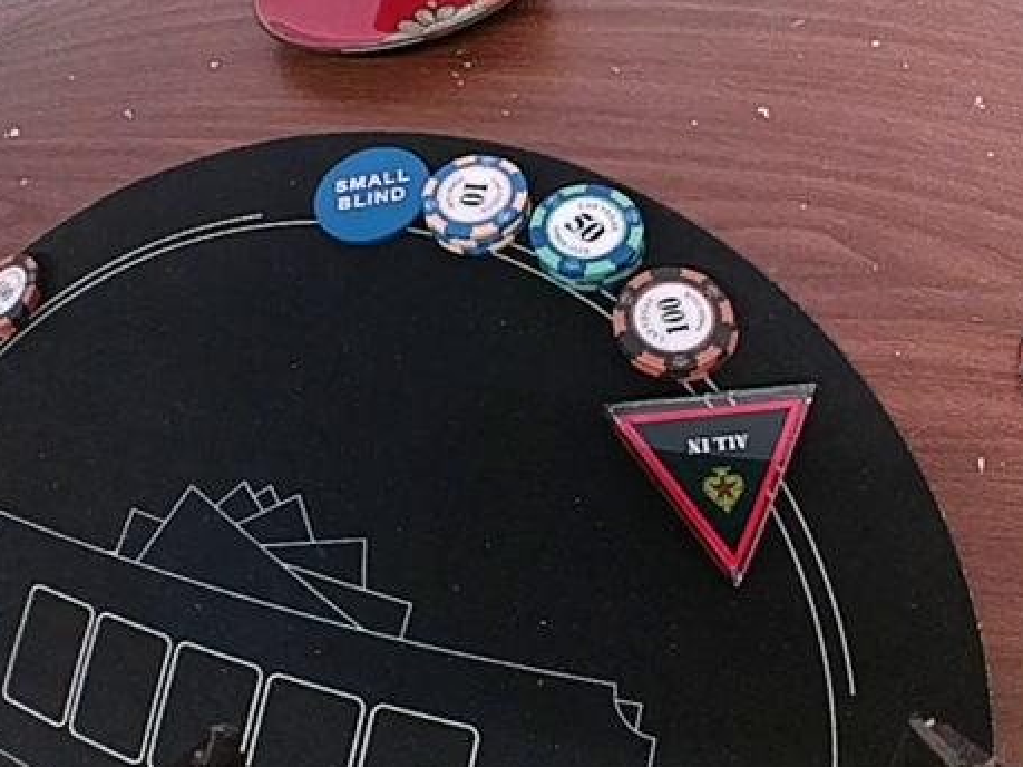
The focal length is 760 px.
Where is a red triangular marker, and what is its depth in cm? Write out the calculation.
Position in the image: (716, 453)
Opposite edges: (710, 395), (729, 575)
Span in pixels = √((729 - 710)² + (575 - 395)²) = 181 px
True span ≈ 5.7 cm
Depth = focal length · true span / span in pixels = 760 · 5.7 / 181 = 23.9 cm
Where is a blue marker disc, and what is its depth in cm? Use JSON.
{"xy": [368, 197], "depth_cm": 28.6}
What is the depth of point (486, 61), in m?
0.330
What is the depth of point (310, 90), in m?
0.331
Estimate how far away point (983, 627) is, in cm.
20.6
